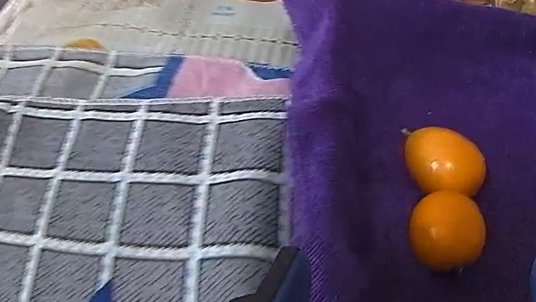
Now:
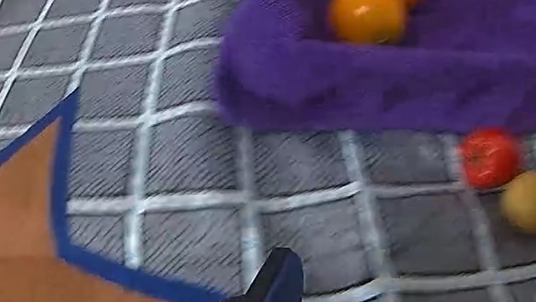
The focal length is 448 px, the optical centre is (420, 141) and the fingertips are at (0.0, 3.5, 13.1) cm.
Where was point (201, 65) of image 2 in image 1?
[241, 284]
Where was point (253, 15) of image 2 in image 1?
[299, 276]
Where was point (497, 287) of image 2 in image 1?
out of view
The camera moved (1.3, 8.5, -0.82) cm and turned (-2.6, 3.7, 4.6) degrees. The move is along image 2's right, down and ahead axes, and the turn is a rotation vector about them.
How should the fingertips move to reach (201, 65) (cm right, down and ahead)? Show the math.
Match in image 1: (241, 284)
Lens distortion: too large to triangulate
Depth ≈ 16.7 cm
Right of the camera ≈ -9.1 cm
Down from the camera ≈ -3.1 cm
Offset = (right, down, depth) - fingertips = (-9.1, -3.1, 16.7) - (0.0, 3.5, 13.1) = (-9.1, -6.6, 3.6) cm
Between the fingers? no
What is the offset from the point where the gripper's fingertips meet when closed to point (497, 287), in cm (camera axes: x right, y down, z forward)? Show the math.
Match in image 1: out of view, so can't triangulate
Depth ≈ 14.5 cm
Right of the camera ≈ 2.6 cm
Down from the camera ≈ 5.0 cm
Offset = (right, down, depth) - fingertips = (2.6, 5.0, 14.5) - (0.0, 3.5, 13.1) = (2.6, 1.5, 1.4) cm
Between the fingers? maybe
